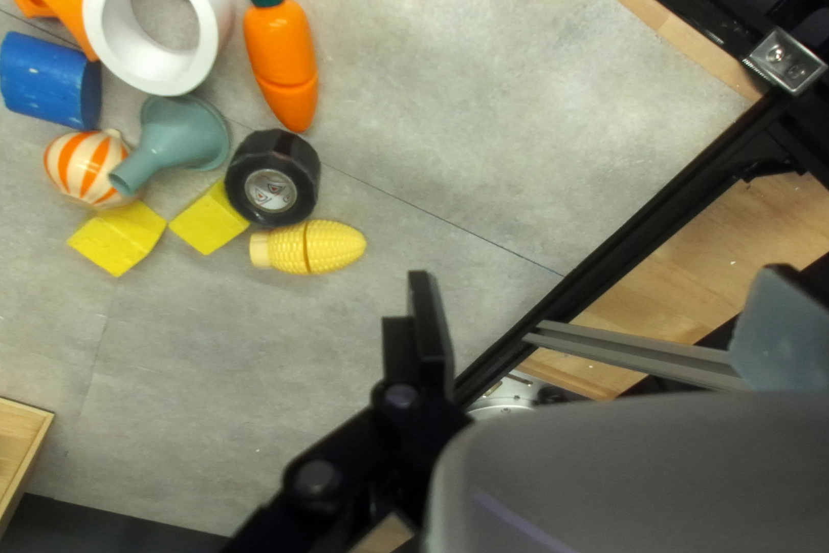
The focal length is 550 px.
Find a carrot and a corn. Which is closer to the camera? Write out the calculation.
Carrot: at (284, 64), depth: about 28.0 cm
Corn: at (309, 249), depth: about 36.2 cm
Comparison: 28.0 < 36.2
Answer: carrot
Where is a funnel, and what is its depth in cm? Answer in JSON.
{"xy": [175, 137], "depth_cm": 32.0}
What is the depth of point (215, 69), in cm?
31.4
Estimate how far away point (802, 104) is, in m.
0.293
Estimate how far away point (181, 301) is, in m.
0.446
